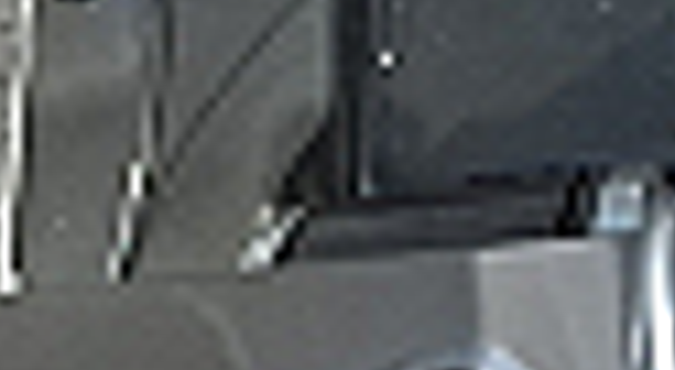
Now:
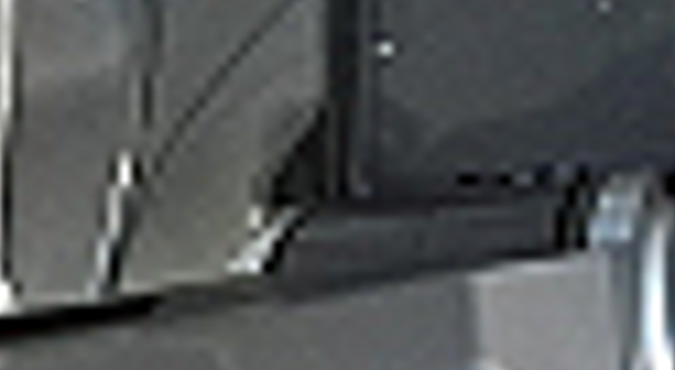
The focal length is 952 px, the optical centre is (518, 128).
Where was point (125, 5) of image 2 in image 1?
[137, 14]
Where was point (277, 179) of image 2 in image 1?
[287, 179]
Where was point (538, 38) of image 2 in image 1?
[545, 41]
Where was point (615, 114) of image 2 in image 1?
[621, 114]
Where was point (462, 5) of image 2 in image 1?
[469, 11]
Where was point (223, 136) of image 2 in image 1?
[232, 140]
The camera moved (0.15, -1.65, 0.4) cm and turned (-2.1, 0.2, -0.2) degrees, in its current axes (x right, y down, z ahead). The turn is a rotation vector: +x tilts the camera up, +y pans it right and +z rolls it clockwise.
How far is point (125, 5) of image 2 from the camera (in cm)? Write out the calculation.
Match in image 1: (137, 14)
Lens distortion: small
Without the rotation = (137, 14) rotated by (2.1, -0.2, 0.2) degrees = (132, -23)
Parallax in y = -23 - 5 = -28 px
Pixels from centre = -23 - 128 = -151 px
Depth = (focal length × move down - pixels from centre × move ahead) / parallax = (952 × (-1.65) - (-151) × 0.4) / (-28) = (-1570.8 - (-60.4)) / (-28) = -1510.4 / (-28) = 53.9 cm
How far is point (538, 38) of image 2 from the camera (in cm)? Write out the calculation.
Match in image 1: (545, 41)
Lens distortion: small
Without the rotation = (545, 41) rotated by (2.1, -0.2, 0.2) degrees = (542, 6)
Parallax in y = 6 - 38 = -32 px
Pixels from centre = 6 - 128 = -122 px
Depth = (focal length × move down - pixels from centre × move ahead) / parallax = (952 × (-1.65) - (-122) × 0.4) / (-32) = (-1570.8 - (-48.8)) / (-32) = -1522 / (-32) = 47.6 cm
